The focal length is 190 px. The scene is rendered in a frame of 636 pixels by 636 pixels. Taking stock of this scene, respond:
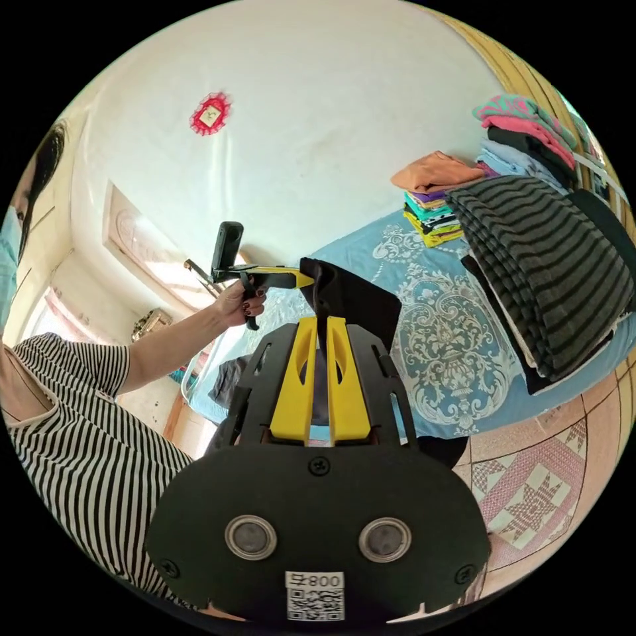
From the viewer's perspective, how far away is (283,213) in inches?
38.31

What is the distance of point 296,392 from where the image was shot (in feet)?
0.236

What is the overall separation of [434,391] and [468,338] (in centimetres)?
16.6

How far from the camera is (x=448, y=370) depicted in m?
0.386

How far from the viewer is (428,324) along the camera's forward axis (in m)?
0.483

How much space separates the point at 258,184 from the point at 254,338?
0.863 metres

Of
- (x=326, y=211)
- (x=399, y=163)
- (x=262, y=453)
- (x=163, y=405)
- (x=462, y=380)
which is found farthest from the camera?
(x=163, y=405)

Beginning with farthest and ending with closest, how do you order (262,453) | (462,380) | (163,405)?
(163,405), (462,380), (262,453)

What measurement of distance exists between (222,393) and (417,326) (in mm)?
902

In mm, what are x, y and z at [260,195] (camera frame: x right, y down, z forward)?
(-323, -704, 871)

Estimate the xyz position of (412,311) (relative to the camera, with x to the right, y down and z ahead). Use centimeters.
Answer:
(29.5, -3.3, 53.8)

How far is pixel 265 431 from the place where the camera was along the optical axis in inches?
2.32

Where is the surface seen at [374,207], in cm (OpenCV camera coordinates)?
(31.1, -62.6, 88.1)

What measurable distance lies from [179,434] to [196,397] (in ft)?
7.585

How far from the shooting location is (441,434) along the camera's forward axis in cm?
33.3

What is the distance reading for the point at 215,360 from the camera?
1.204 metres

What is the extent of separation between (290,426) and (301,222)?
1151 mm

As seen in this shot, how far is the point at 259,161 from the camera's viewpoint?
69.8 cm

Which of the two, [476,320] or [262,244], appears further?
[262,244]

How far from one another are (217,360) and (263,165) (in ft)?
4.023

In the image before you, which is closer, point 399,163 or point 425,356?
point 425,356

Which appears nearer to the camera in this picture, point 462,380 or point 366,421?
point 366,421

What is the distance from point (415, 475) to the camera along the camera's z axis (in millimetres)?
40
